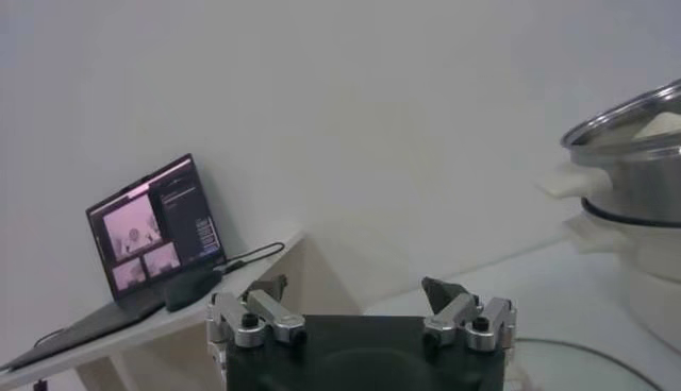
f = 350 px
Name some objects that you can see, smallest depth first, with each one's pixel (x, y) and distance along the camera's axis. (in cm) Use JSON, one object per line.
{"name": "silver steamer pot", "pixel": [643, 186], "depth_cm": 28.4}
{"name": "black laptop", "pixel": [161, 225], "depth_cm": 82.7}

